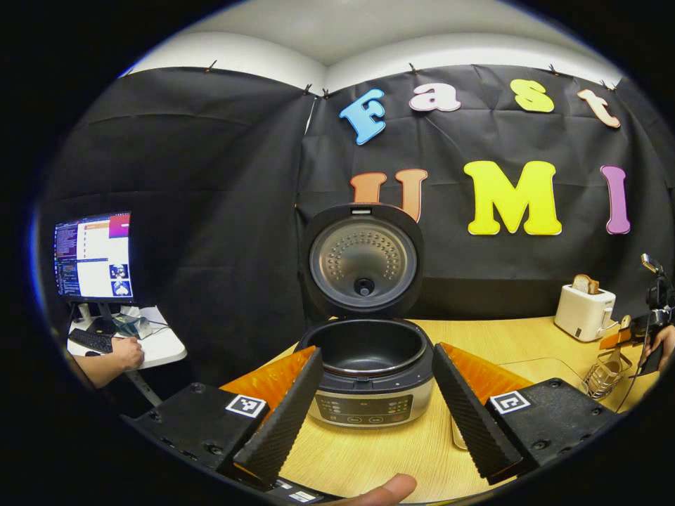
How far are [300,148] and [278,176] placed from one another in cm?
22.1

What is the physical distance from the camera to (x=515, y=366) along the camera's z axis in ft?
1.015

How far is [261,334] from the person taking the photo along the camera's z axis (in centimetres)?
92.2

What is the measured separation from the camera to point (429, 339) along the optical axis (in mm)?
294

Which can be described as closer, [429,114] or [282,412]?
[282,412]

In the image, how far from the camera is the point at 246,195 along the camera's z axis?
2.805 feet

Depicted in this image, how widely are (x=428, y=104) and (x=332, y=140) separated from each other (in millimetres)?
482

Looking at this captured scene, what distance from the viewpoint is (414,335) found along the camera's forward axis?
32.0cm

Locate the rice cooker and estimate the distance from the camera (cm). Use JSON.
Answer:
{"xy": [368, 376], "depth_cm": 22.3}

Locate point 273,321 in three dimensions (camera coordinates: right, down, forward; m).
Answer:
(-0.307, 0.354, 0.964)

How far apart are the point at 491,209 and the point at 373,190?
44.4 cm

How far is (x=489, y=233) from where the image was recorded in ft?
1.907

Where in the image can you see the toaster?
(585,313)

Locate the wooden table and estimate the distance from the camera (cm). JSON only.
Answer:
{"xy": [493, 339], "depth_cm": 45.9}

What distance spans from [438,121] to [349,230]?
69.5cm

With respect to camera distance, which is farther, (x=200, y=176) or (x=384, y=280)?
(x=200, y=176)

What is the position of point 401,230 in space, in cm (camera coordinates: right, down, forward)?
(9.7, -4.0, 32.9)

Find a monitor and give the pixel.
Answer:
(93, 257)

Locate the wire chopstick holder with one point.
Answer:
(606, 376)

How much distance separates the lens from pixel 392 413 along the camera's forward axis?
199mm

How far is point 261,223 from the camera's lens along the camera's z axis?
914 millimetres

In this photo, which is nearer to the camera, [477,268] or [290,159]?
[477,268]
